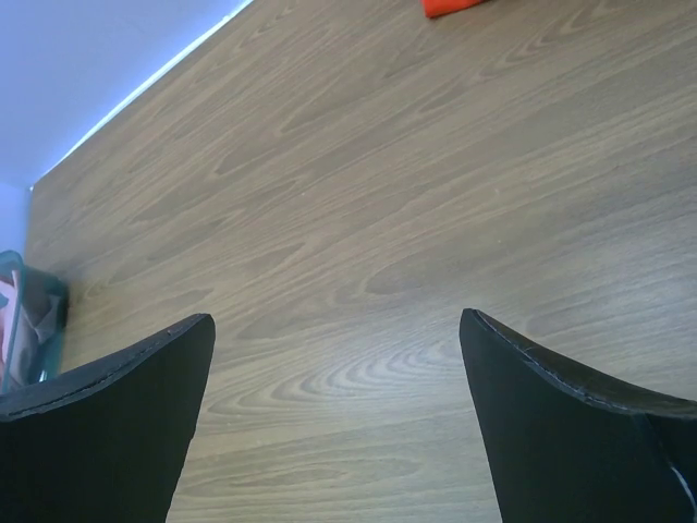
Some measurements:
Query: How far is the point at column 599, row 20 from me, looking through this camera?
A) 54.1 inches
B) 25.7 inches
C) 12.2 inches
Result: C
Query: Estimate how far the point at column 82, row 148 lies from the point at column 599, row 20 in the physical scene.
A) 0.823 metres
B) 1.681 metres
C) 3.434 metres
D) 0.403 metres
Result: A
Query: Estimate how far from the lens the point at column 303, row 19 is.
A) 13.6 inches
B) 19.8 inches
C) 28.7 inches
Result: B
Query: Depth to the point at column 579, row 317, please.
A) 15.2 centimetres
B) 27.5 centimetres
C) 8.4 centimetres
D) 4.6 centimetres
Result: B
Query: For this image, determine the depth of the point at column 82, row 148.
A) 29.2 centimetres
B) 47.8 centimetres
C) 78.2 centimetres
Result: C
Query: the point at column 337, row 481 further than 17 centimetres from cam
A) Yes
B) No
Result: A
